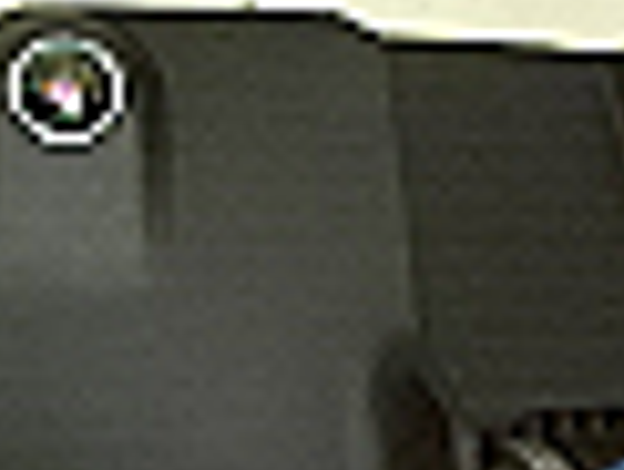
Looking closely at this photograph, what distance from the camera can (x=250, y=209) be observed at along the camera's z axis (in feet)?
1.557

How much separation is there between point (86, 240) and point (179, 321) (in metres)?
0.059

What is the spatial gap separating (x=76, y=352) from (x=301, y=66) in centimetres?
18.8

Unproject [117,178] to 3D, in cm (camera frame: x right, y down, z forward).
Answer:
(-9.4, -2.8, 46.3)

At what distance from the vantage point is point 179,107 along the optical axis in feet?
1.573

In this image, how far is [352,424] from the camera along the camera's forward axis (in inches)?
17.62

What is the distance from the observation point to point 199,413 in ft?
1.447

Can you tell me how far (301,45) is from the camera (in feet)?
1.655

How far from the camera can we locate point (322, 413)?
1.469ft

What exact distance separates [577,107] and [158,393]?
0.327 metres

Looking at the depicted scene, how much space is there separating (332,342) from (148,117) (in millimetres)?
146

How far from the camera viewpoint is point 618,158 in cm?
58.8

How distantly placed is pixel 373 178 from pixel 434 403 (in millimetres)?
122

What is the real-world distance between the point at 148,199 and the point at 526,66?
27.1cm

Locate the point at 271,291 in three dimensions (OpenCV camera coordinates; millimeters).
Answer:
(-19, 28, 464)

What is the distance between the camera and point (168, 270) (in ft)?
1.503

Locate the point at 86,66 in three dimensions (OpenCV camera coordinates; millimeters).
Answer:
(-108, -82, 458)

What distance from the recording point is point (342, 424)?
44.7 centimetres
